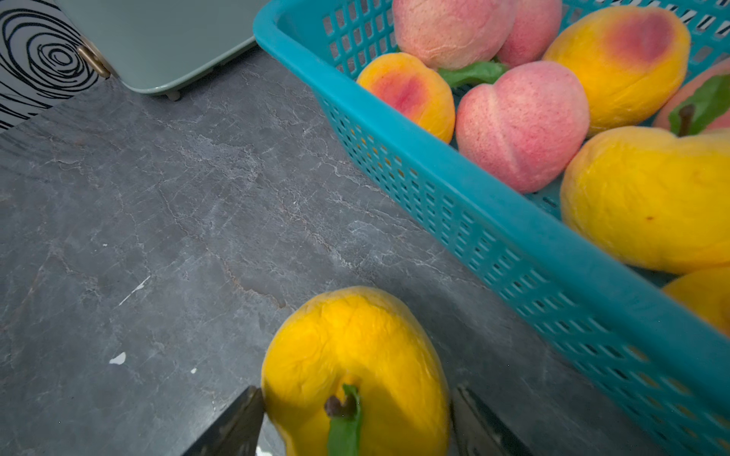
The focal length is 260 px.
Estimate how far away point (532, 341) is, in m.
0.147
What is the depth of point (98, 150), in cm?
27.7
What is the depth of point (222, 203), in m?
0.222
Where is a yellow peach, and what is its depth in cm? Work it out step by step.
Pixel: (352, 342)
Edges: (262, 371), (442, 371)
Size in the image = 442 − 262 = 180 px
Real size ≈ 6.6 cm
Distance = focal length × real size ÷ size in the image = 260 × 6.6 ÷ 180 = 9.5 cm
